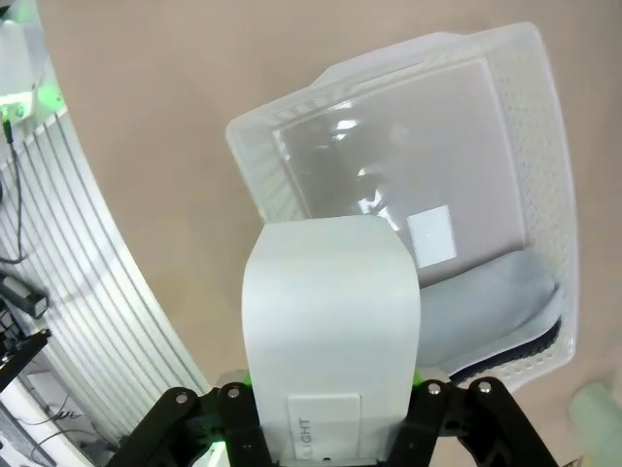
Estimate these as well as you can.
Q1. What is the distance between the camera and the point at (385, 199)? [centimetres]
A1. 28.2

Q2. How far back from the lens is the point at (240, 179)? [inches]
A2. 11.2

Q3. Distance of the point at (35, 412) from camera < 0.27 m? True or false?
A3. False

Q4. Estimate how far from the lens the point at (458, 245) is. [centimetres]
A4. 29.2

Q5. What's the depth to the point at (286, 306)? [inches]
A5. 3.4

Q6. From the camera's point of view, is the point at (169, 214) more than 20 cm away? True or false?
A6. True

